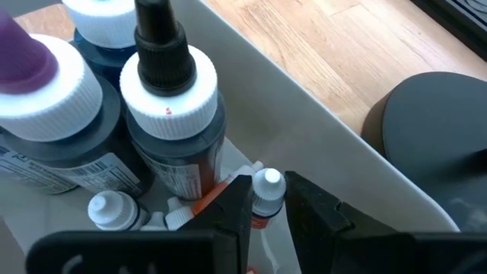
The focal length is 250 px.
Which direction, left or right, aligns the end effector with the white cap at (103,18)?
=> left
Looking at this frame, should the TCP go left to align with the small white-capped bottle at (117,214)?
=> yes
